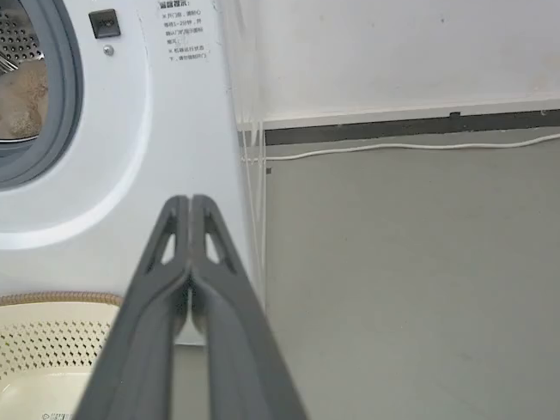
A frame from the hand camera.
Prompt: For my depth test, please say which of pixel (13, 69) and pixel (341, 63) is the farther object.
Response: pixel (341, 63)

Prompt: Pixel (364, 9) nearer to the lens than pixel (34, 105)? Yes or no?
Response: No.

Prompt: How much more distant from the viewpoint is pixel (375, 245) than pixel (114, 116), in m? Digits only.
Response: 0.408

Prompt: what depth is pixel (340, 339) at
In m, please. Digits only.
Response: 0.651

